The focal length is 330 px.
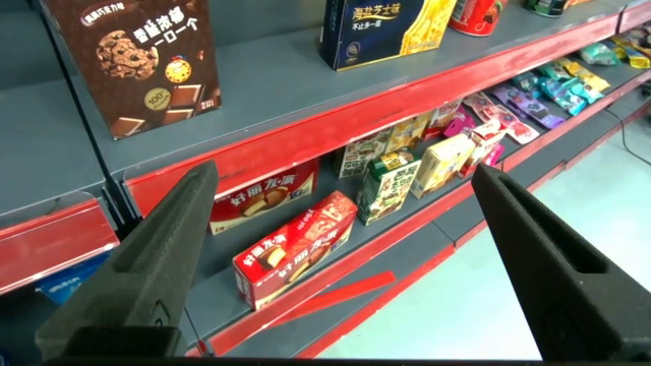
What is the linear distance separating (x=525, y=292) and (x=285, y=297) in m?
0.617

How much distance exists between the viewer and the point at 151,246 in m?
0.083

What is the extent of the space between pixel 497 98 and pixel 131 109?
104.5cm

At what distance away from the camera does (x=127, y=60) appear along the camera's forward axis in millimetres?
232

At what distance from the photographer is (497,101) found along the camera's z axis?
3.329 ft

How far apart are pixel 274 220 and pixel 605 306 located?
2.358 ft

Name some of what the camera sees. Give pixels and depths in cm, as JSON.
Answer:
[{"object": "brown cookie box", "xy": [132, 61], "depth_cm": 23.4}]

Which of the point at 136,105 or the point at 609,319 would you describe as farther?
the point at 136,105

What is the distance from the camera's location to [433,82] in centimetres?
40.3

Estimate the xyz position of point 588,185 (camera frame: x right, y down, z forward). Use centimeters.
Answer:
(140.0, 1.1, 173.1)

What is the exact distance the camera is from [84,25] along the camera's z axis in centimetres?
20.2

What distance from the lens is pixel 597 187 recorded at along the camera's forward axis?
1722mm

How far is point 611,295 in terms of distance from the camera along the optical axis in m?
0.070

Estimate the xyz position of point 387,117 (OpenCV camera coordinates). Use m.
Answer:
(0.076, -0.078, 0.393)

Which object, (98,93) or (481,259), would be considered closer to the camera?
(98,93)

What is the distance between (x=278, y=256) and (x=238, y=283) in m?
0.103

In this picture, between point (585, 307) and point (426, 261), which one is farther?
point (426, 261)

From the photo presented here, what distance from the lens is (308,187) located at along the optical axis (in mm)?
802
